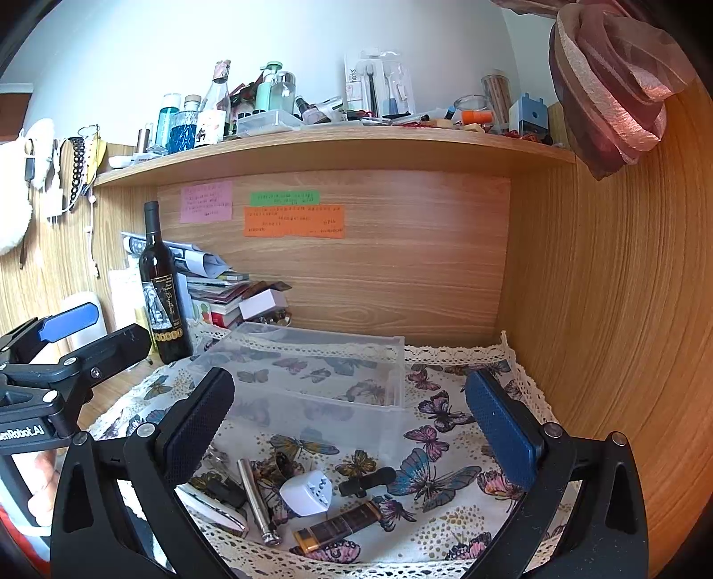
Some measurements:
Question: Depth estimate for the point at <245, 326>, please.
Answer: Somewhere near 41.9 cm.

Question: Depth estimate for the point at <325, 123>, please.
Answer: Somewhere near 26.6 cm.

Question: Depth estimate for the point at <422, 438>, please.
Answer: Somewhere near 28.8 cm.

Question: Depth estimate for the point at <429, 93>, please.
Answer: Somewhere near 41.7 cm.

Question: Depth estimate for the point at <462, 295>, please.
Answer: Somewhere near 50.6 cm.

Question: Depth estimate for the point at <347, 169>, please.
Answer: Somewhere near 45.8 cm.

